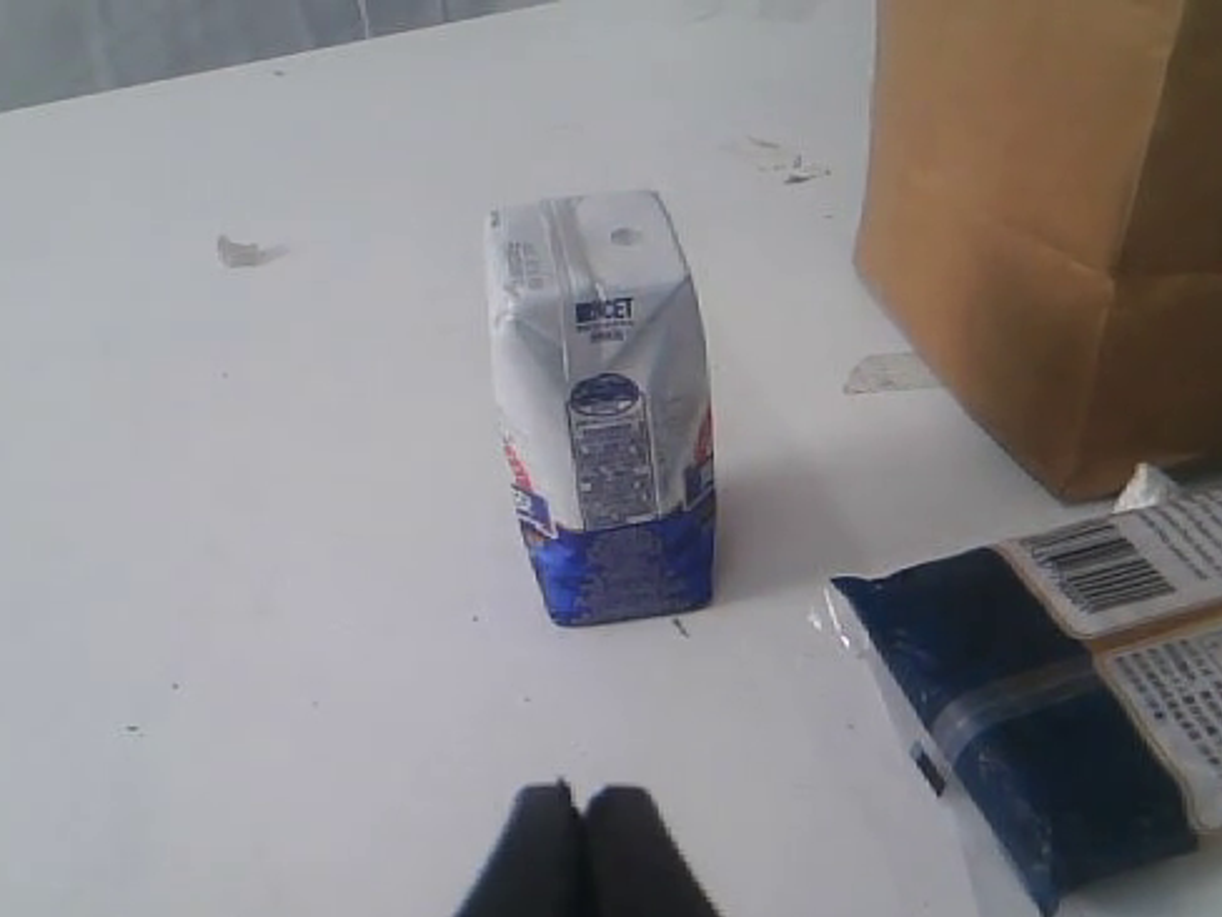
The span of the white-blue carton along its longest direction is 4.3 inches.
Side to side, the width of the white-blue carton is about 2.0 inches.
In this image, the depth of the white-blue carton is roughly 11.1 inches.
